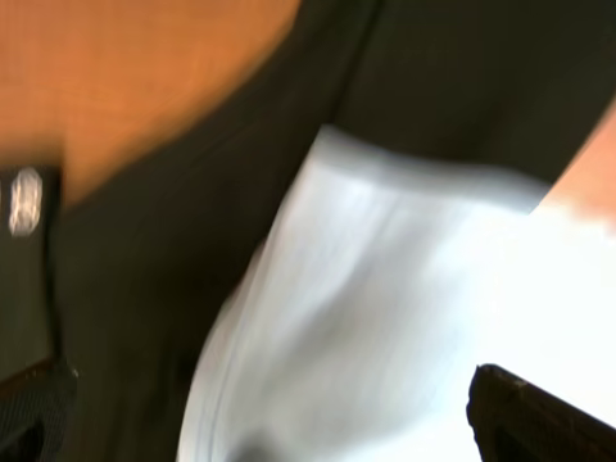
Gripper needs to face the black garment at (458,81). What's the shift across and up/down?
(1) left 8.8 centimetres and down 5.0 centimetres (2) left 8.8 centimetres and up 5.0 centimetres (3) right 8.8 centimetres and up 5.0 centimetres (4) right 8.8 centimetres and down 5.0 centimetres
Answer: 3
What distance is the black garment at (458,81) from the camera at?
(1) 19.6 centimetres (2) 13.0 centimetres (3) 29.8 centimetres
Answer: 1
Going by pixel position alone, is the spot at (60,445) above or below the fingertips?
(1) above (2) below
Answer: 2
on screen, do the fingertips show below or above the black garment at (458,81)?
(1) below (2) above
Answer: 1
